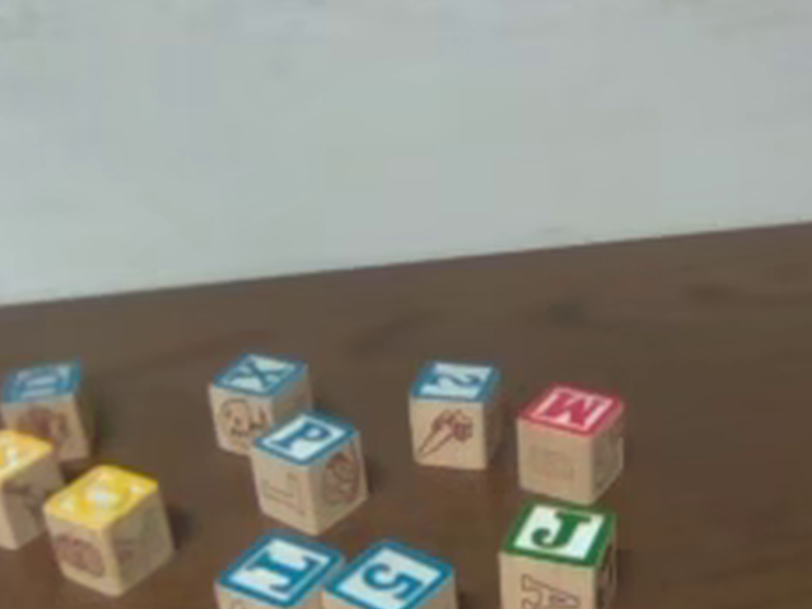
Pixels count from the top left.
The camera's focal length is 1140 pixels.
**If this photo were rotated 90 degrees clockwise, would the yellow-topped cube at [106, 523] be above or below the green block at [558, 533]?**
Above.

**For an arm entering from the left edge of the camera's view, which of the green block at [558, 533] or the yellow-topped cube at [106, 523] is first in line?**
The yellow-topped cube.

